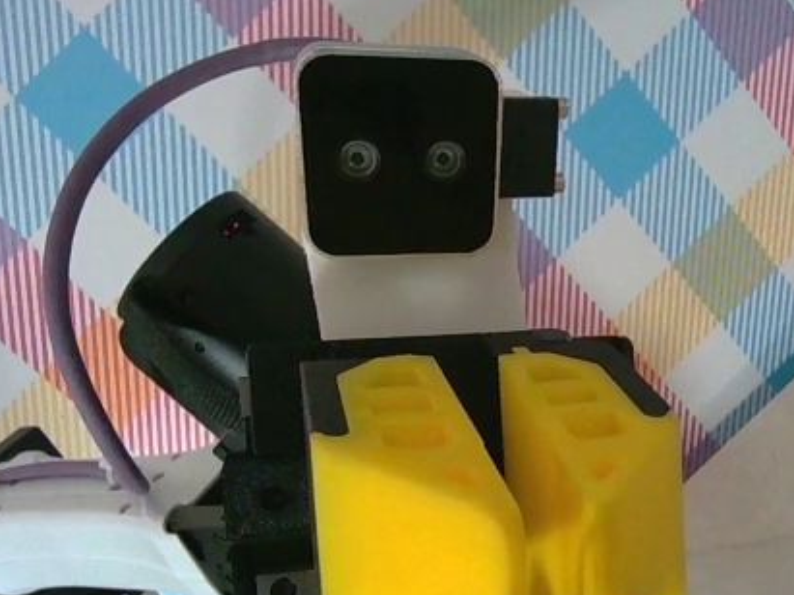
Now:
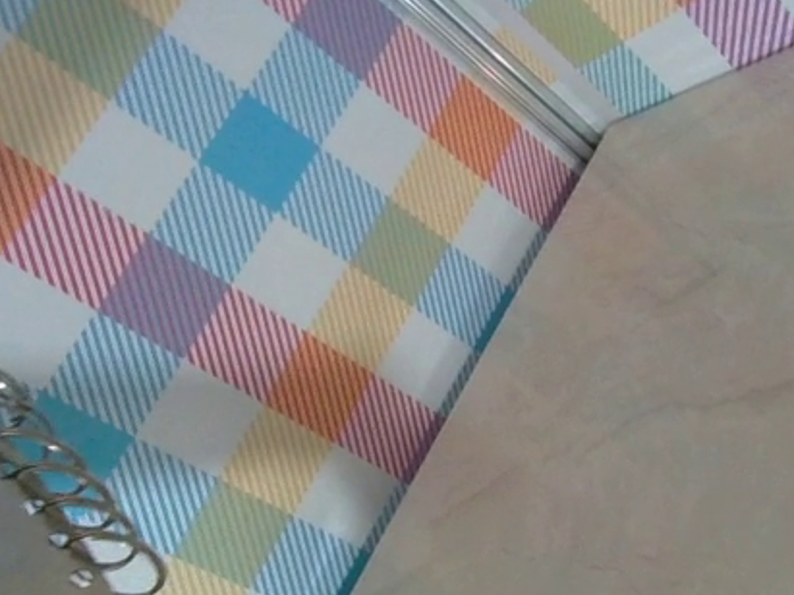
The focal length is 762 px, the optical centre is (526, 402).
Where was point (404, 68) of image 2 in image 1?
[789, 75]
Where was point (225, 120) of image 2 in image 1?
[599, 98]
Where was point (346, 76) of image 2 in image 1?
[728, 73]
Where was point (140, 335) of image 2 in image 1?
hidden
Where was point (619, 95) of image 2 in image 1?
out of view
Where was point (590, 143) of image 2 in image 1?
out of view
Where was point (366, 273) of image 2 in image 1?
[685, 278]
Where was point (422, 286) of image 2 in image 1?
[735, 304]
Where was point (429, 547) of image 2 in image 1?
hidden
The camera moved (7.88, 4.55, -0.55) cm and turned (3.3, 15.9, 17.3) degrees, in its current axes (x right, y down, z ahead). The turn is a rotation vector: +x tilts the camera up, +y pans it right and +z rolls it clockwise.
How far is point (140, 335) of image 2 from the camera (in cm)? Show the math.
Match in image 1: hidden, so can't triangulate
Depth by eye ≈ 72.1 cm
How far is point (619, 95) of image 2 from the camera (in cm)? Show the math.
Match in image 1: out of view, so can't triangulate
Depth by eye ≈ 83.6 cm
